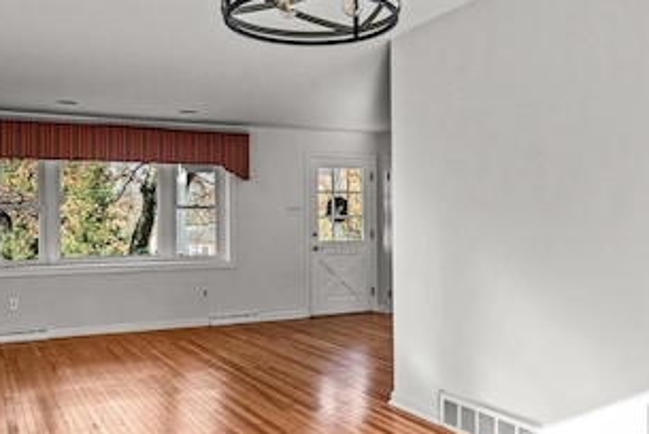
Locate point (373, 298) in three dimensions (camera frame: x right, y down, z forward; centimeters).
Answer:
(64, 108, 891)

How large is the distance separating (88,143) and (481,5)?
4.77 meters

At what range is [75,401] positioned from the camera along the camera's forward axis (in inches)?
179

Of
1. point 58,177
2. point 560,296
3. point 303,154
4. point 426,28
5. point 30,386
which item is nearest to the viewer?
point 560,296

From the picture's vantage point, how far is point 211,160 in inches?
304

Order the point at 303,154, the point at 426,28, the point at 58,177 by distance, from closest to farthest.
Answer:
the point at 426,28
the point at 58,177
the point at 303,154

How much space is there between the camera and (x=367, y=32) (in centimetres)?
220

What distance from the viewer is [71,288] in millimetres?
7174

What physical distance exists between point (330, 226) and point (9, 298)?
12.4 ft

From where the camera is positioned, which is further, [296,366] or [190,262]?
[190,262]

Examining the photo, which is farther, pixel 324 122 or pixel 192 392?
pixel 324 122

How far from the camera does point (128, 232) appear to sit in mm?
7614

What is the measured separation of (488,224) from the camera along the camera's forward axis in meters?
3.64

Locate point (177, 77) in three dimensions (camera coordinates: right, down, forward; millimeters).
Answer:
(-1184, -1121, 5530)

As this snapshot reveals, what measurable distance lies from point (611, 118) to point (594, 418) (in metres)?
1.30

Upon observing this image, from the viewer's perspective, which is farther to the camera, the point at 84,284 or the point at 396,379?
the point at 84,284

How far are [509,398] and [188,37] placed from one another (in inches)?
115

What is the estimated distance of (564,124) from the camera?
3159 mm

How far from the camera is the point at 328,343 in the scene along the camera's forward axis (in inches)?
260

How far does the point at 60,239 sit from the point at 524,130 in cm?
542

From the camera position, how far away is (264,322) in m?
8.04

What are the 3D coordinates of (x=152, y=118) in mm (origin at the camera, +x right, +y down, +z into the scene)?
(-1876, -1072, 7455)

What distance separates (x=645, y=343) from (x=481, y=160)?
133cm
